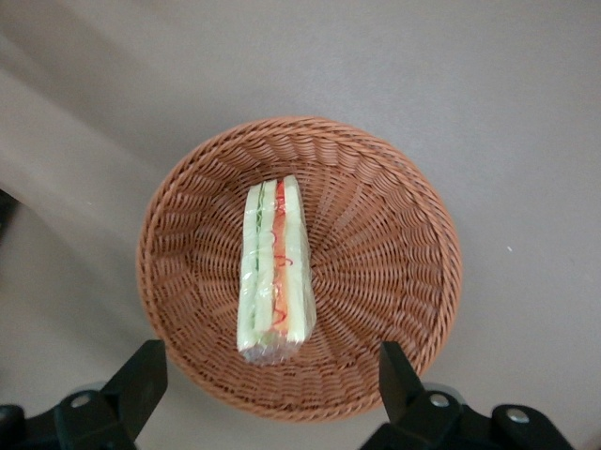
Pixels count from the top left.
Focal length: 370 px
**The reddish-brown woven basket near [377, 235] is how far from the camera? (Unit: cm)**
35.3 centimetres

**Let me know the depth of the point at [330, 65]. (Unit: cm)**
33.1 centimetres

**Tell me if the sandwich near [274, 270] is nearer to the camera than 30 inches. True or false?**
true

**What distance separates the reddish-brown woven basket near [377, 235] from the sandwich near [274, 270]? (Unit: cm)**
12.2 centimetres

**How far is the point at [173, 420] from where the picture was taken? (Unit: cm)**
44.0 centimetres

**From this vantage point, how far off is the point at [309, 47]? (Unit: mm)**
329 millimetres

